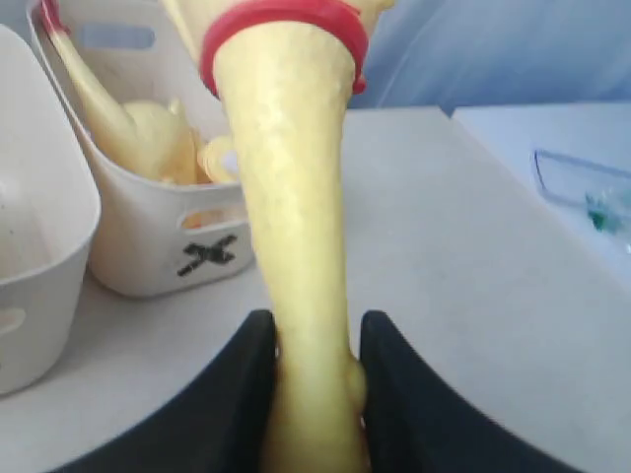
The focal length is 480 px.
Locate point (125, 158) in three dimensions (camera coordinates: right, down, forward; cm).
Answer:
(-15.2, -4.6, 39.3)

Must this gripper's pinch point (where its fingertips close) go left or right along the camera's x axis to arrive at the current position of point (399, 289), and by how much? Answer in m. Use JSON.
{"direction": "right", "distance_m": 0.096}

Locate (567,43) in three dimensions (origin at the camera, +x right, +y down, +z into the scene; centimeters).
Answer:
(60.8, -41.1, 117.8)

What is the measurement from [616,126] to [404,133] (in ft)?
2.327

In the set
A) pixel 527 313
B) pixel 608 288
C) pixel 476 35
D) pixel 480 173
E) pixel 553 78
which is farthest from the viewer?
pixel 553 78

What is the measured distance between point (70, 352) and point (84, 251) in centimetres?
13.4

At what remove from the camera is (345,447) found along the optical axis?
0.313 feet

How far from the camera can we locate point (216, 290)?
45.6 centimetres

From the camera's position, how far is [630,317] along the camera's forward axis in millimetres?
682

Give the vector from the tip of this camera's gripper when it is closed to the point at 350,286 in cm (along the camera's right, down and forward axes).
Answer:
(3.8, 4.6, 40.7)

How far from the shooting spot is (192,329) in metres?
0.419

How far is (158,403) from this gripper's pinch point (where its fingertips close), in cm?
29.6

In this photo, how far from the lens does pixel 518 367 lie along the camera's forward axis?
21.15 inches

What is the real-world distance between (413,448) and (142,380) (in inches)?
13.97

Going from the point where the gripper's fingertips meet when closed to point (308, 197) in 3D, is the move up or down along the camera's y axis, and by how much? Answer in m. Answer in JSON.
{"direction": "up", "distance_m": 0.036}

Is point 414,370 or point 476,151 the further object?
point 476,151

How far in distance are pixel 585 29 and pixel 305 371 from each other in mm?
1335

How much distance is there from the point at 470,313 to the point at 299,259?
0.506 meters

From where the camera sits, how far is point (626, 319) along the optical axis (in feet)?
2.227

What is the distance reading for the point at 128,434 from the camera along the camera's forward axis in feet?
0.222

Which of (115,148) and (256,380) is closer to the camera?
(256,380)

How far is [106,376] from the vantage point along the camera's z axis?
14.43 inches

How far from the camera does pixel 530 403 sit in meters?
0.508

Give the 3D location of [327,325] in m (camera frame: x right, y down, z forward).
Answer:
(0.003, 0.024, 0.104)

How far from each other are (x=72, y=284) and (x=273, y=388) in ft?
0.748

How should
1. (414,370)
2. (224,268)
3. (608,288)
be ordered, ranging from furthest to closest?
(608,288) → (224,268) → (414,370)

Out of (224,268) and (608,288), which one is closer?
(224,268)
